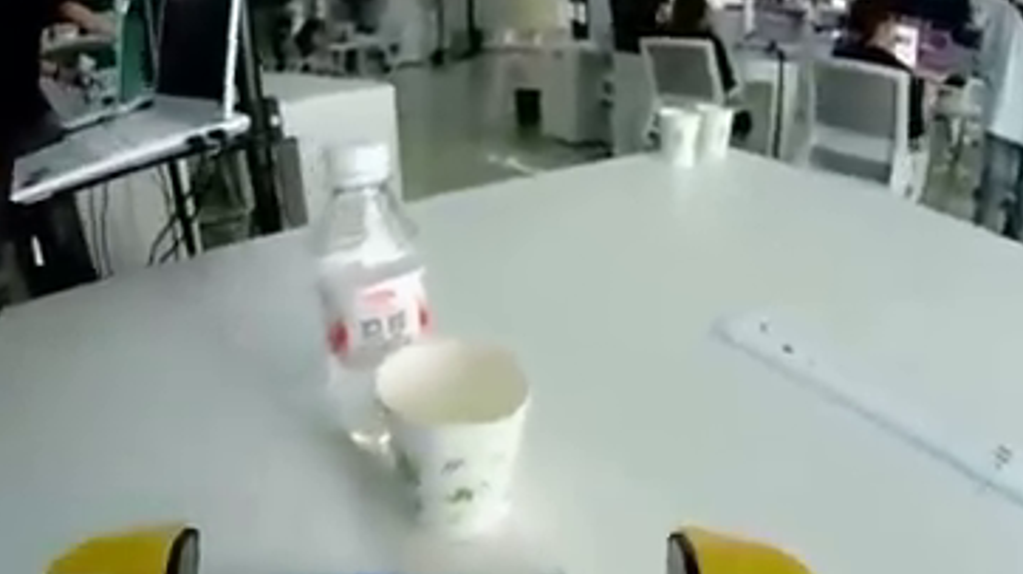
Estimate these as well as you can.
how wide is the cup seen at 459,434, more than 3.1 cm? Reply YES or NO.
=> YES
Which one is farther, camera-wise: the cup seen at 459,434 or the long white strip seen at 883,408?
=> It's the long white strip.
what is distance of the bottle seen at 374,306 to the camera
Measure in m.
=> The camera is 0.301 m from the bottle seen at 374,306.
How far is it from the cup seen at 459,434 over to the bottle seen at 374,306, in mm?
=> I'd say 88 mm.
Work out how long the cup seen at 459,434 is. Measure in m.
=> I'd guess 0.096 m.
